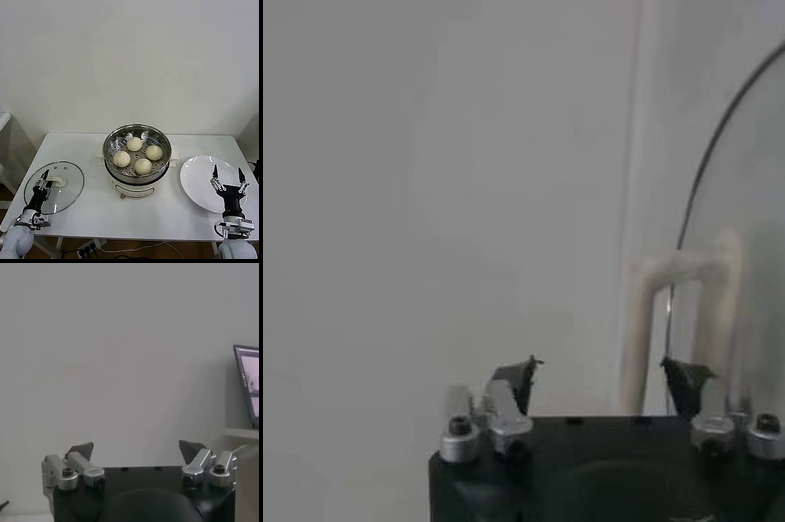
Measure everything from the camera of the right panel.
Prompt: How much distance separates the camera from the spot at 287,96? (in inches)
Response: approximately 21.8 in

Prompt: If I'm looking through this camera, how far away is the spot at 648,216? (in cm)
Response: approximately 45.4 cm

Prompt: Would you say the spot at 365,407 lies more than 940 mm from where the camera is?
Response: no

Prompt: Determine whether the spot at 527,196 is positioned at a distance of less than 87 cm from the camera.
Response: yes

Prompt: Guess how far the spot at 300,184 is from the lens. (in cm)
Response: approximately 56.4 cm

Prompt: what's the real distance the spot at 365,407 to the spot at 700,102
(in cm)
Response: approximately 51.6 cm

